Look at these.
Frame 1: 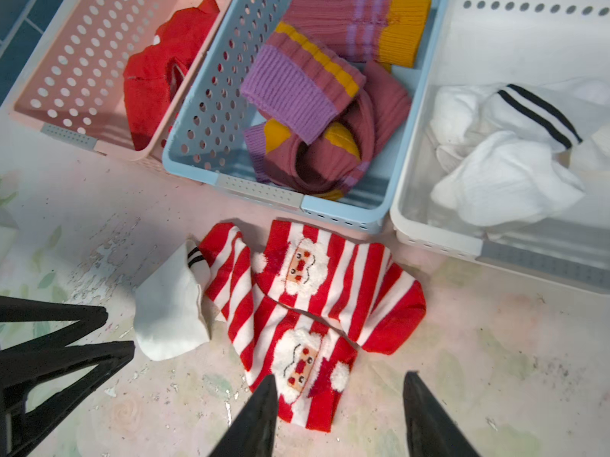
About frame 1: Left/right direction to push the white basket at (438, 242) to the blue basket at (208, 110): left.
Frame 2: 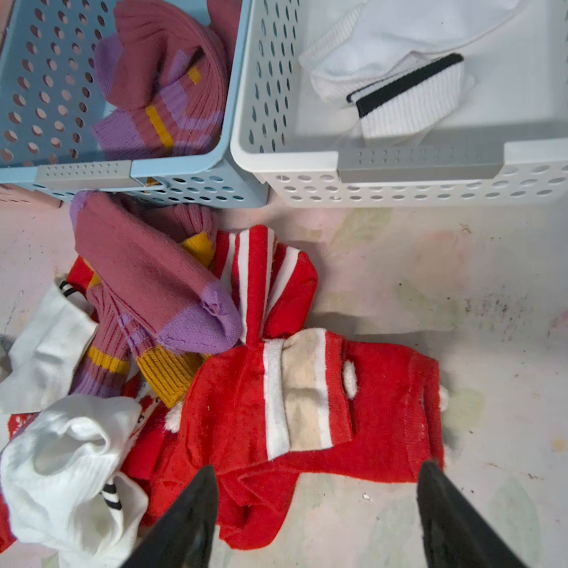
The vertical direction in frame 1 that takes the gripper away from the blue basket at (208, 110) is down.
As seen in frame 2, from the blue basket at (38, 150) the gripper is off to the right.
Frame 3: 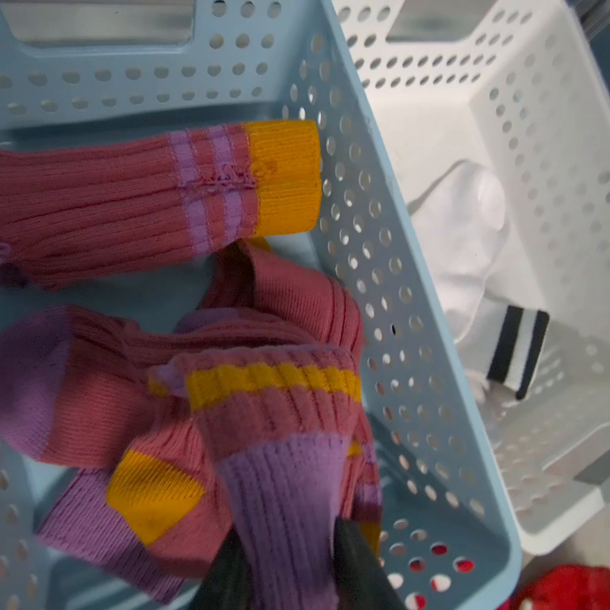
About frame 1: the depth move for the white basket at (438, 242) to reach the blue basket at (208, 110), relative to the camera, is farther
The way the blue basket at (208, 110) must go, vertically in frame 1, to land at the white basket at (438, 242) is down.
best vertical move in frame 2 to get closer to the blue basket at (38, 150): up
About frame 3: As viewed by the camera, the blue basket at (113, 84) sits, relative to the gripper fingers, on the left.
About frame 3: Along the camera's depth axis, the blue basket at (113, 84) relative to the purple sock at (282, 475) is farther.
